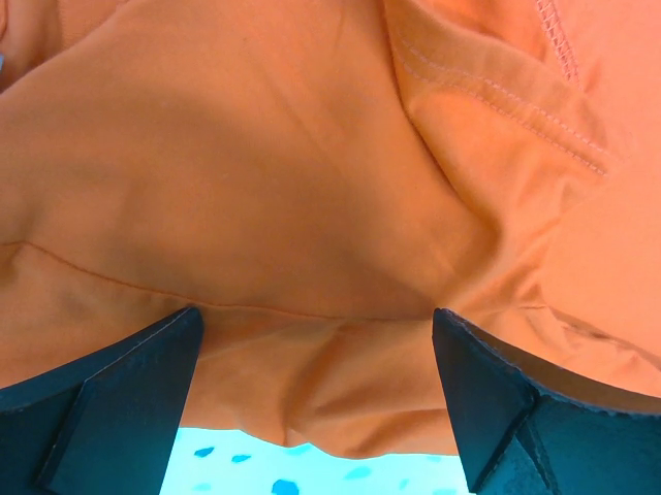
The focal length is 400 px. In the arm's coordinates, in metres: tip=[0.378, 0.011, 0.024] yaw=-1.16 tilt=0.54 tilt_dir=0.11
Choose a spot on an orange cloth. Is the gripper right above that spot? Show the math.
Orange cloth: pixel (320, 172)
Spot straight below the gripper: (312, 307)
Error right in the picture: about 0.004 m
Error up in the picture: about 0.052 m
Picture right, in the arm's axes = (cos(yaw), sin(yaw)) = (cos(-1.16), sin(-1.16)) = (0.399, -0.917)
Picture up, in the arm's axes = (-sin(yaw), cos(yaw)) = (0.917, 0.399)
Move = error right * picture right + error up * picture up = 0.004 * (0.399, -0.917) + 0.052 * (0.917, 0.399) = (0.049, 0.017) m
Goal = tip + move = (0.378, 0.011) + (0.049, 0.017) = (0.427, 0.028) m
Length of the move = sqrt(0.049^2 + 0.017^2) = 0.052 m
Lined up (within 0.02 m)? 0.052 >= 0.02, so no
